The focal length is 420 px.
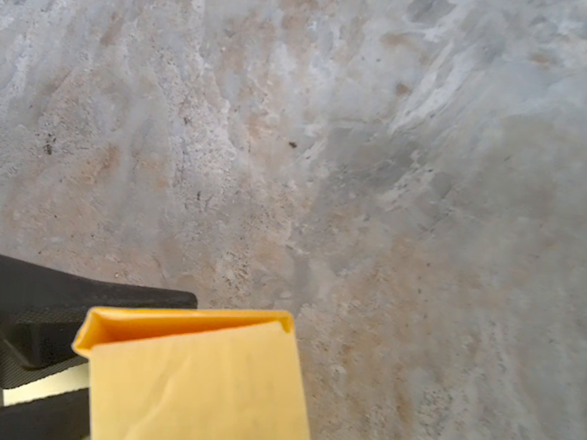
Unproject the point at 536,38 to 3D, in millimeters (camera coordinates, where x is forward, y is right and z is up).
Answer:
(155, 73, 52)

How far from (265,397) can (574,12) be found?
147mm

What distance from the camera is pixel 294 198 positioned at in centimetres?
17.1

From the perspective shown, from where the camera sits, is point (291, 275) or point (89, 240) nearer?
point (291, 275)

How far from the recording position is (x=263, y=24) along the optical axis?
0.608 ft

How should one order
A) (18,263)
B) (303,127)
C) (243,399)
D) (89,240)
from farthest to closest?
(89,240) > (303,127) > (18,263) > (243,399)

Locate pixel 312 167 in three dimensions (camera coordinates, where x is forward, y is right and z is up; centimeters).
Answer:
(17.1, 0.5, 1.8)

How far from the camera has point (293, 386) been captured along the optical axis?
0.255 ft

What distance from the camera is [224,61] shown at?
189mm

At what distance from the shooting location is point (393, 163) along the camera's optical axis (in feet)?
0.531

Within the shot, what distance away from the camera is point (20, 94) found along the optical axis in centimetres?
22.8

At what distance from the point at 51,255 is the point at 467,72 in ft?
0.665

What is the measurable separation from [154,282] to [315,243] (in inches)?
3.02

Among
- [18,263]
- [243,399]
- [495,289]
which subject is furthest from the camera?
[495,289]

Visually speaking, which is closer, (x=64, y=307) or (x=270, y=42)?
(x=64, y=307)

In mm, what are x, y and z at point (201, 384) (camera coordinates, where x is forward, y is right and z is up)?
(72, -17, -28)

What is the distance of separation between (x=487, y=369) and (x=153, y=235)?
140 mm

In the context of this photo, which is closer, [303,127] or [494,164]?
[494,164]

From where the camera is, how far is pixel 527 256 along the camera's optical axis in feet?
0.479

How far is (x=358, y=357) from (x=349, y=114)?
8.5 cm

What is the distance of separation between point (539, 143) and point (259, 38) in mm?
109

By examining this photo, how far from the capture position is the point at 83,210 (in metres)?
0.203

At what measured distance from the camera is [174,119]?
19.3 cm
